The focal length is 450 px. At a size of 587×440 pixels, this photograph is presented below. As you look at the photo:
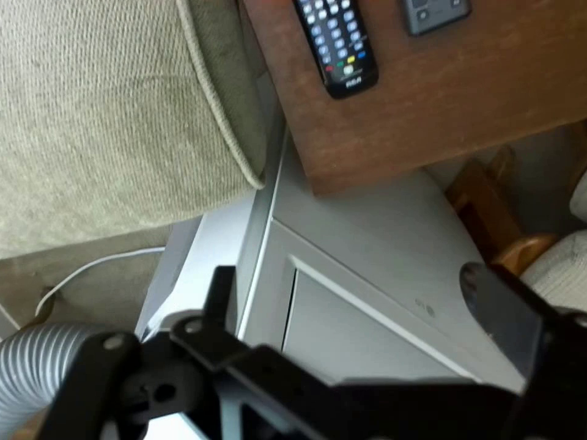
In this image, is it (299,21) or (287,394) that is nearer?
(287,394)

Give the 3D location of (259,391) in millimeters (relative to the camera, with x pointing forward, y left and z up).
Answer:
(84, 6, -33)

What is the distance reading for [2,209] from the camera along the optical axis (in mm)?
357

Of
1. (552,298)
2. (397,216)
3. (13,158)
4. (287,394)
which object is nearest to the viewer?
(287,394)

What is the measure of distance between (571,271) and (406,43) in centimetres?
49.7

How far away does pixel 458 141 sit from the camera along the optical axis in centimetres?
45.0

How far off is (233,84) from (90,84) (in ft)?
0.328

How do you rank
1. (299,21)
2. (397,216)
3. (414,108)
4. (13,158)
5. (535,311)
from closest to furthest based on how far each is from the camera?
1. (535,311)
2. (13,158)
3. (299,21)
4. (414,108)
5. (397,216)

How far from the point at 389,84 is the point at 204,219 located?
0.811ft

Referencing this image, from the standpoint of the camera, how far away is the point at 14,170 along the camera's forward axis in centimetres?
33.3

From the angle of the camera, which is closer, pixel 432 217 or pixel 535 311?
pixel 535 311

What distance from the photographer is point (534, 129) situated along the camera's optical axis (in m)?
0.442

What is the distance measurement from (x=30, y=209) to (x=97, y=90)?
0.126 meters

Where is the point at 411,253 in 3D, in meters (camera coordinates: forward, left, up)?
(0.614, -0.159, -0.046)

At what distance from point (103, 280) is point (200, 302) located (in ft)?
3.581

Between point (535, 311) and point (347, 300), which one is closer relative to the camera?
point (535, 311)

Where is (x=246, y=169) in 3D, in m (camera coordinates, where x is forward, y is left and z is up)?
(0.368, 0.039, 0.041)

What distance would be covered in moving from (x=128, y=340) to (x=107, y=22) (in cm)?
25.8

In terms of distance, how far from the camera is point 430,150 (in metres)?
0.457

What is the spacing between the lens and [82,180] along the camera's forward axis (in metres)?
0.341

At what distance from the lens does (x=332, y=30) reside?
0.375 m

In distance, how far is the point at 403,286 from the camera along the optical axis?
53.6 cm

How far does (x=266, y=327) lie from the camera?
0.346 metres
